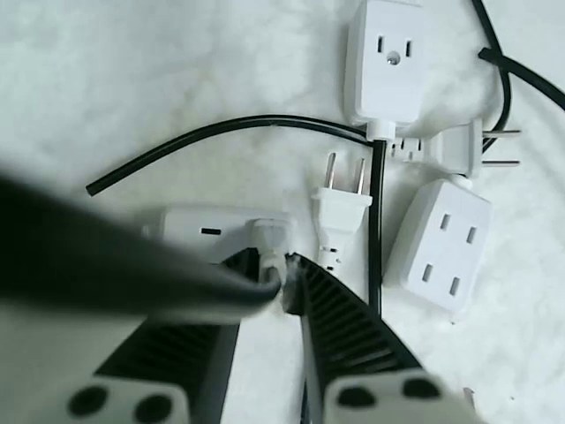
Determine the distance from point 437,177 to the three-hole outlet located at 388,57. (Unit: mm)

50 mm

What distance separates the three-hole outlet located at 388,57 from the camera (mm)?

150 mm

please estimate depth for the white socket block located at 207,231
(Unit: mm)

143 mm

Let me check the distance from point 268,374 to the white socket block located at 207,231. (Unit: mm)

57 mm

